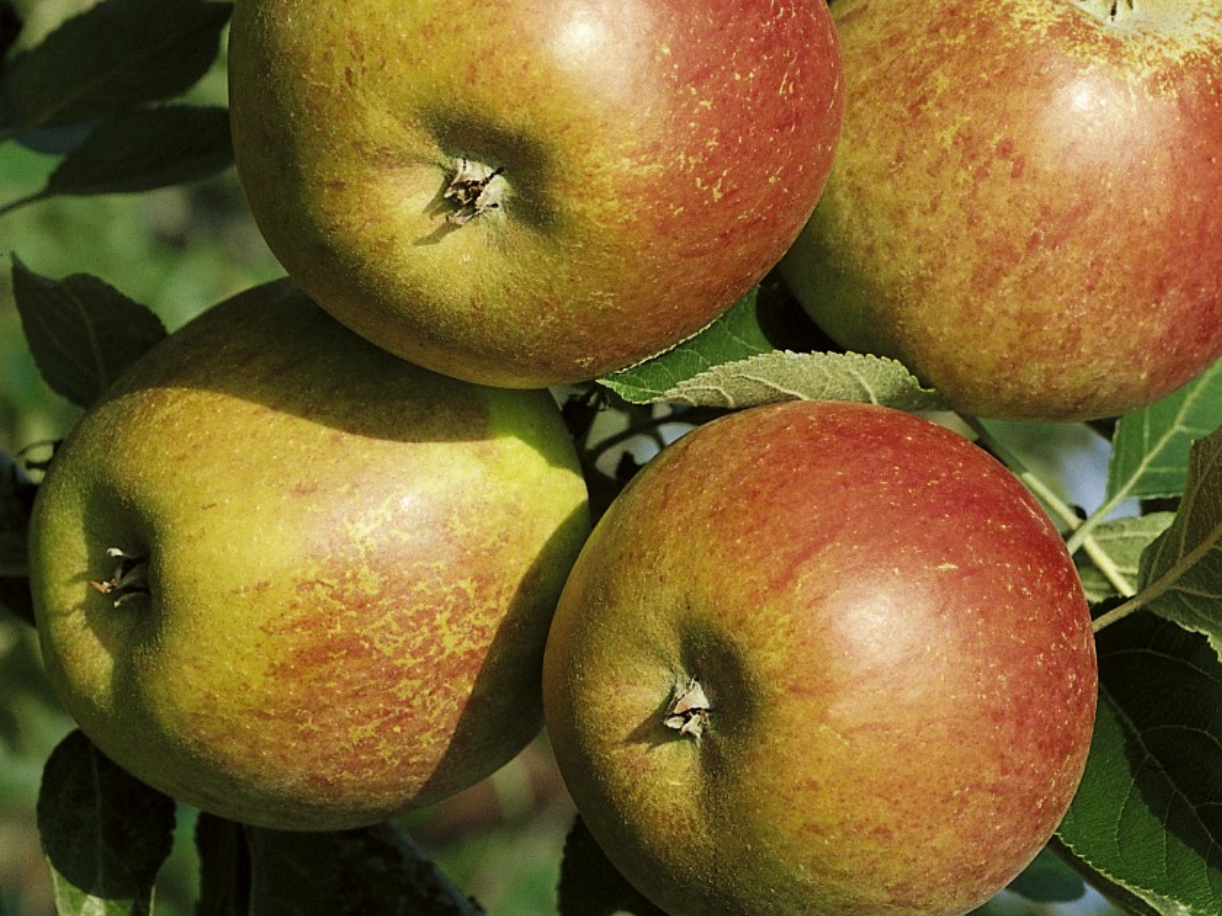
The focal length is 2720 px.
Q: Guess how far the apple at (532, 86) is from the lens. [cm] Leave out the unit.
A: 32.1
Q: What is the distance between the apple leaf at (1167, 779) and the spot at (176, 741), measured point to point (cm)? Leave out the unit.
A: 12.9
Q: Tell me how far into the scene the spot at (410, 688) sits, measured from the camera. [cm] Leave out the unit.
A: 35.5
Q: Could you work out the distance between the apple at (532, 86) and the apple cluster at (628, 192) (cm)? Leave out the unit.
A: 1.8
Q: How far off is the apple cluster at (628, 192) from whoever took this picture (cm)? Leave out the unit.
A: 32.7
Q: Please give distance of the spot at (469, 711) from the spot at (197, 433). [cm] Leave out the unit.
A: 5.2
